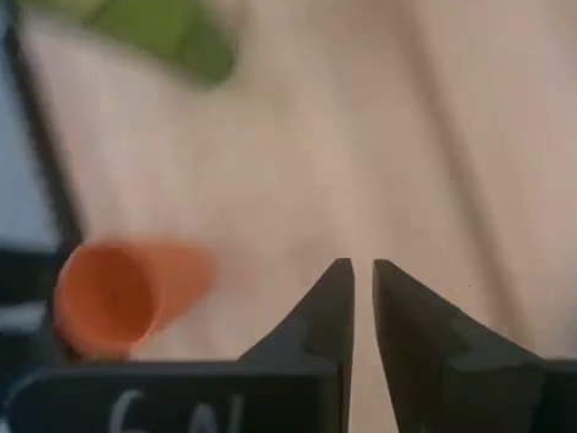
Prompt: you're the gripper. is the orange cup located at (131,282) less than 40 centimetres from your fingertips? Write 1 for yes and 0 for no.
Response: 1

